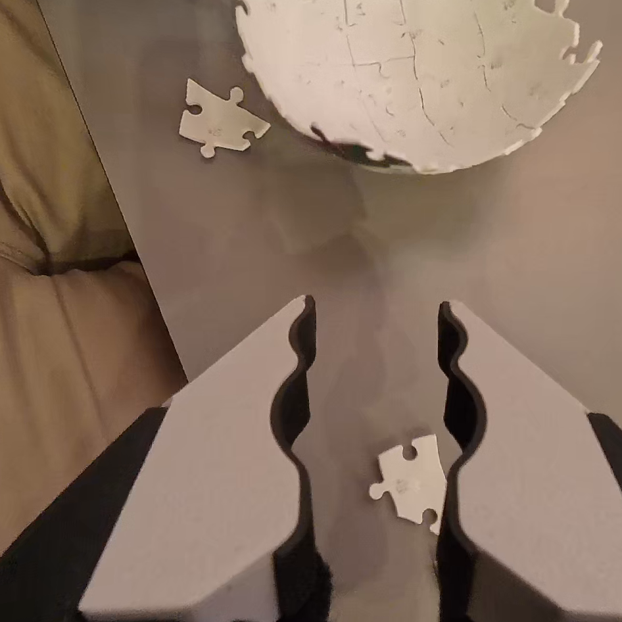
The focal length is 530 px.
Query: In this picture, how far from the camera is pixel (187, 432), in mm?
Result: Looks like 90 mm.
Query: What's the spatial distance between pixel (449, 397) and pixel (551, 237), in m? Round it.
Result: Best guess: 0.14 m.
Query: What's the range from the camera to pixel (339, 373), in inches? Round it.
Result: 8 in or so.
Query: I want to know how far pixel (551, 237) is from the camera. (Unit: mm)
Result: I'd estimate 215 mm.
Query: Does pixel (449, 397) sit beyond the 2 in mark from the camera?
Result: yes
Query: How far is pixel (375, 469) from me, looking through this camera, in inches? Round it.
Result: 8 in.
